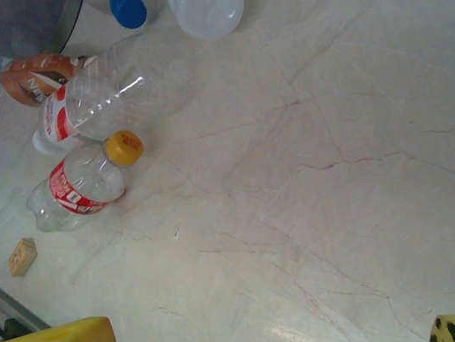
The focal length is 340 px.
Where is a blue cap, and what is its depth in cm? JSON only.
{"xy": [130, 13], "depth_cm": 31.5}
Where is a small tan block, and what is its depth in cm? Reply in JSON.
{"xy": [24, 255], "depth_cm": 46.8}
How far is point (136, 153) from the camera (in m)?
0.303
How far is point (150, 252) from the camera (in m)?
0.328
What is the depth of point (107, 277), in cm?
37.0
